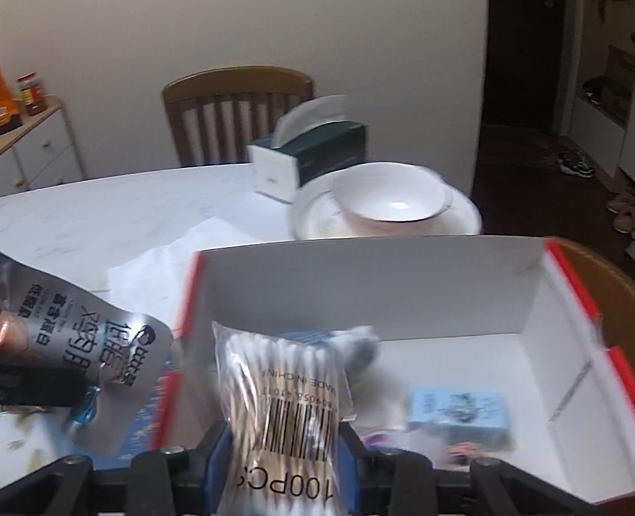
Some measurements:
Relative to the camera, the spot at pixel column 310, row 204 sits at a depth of 49.5 cm.
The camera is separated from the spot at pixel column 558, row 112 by 267.2 cm.
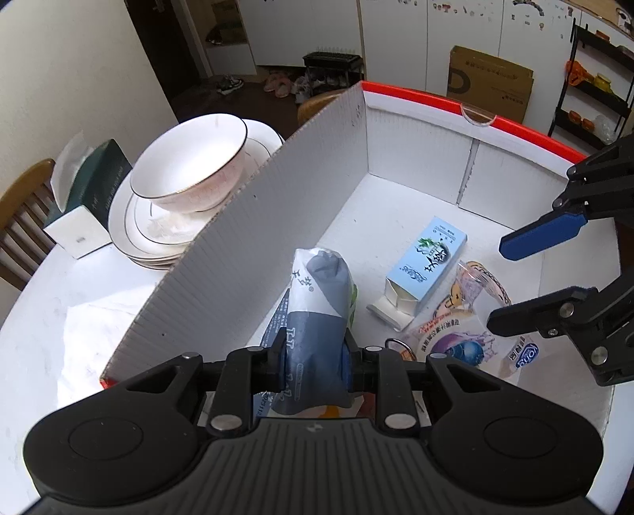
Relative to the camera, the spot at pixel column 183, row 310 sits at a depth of 14.9 cm.
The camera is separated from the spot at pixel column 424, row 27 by 113.9 cm.
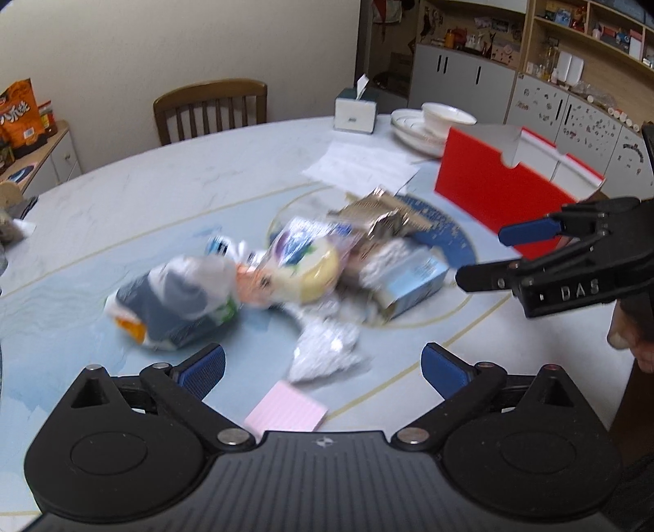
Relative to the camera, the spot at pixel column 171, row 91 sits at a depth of 90.2 cm.
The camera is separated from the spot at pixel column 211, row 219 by 36.2 cm.
